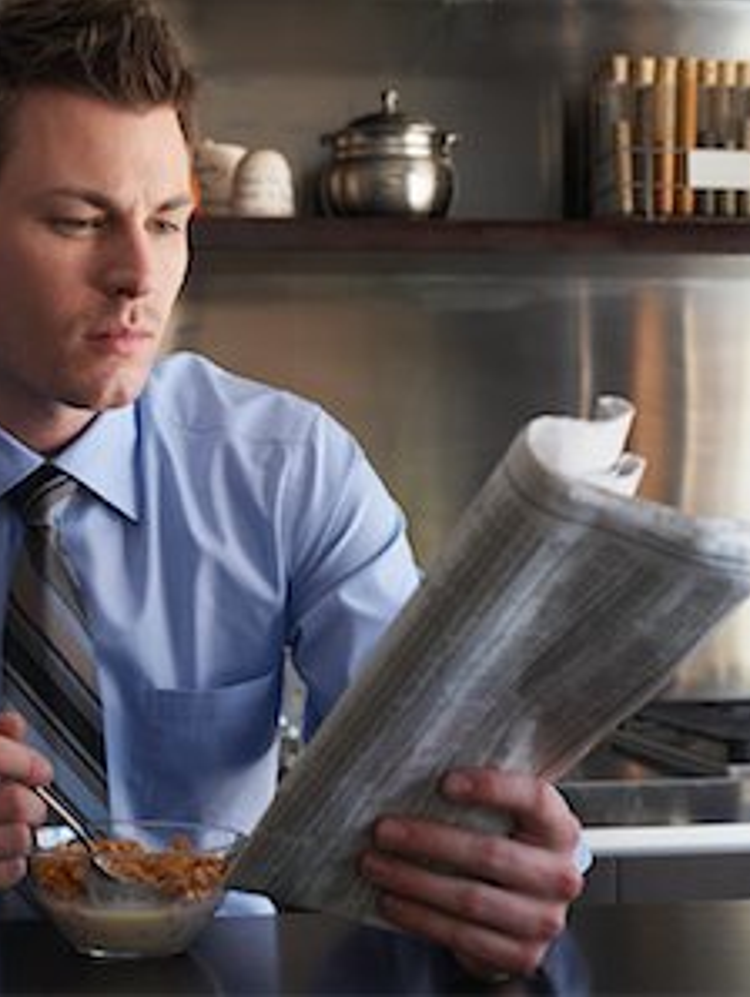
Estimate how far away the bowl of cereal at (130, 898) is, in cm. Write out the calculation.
Edges: (25, 890), (224, 890)
Real size ≈ 11.1 cm
Apparent size = 224 - 25 = 199 px
Focal length ≈ 1890 px
Distance from the camera = focal length * real size / apparent size = 1890 * 11.1 / 199 = 105.4 cm
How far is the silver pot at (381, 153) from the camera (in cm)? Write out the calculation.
Edges: (321, 139), (460, 140)
Real size ≈ 19.3 cm
Apparent size = sqrt((460 - 321)^2 + (140 - 139)^2) = 139 px
Distance from the camera = focal length * real size / apparent size = 1890 * 19.3 / 139 = 262.4 cm
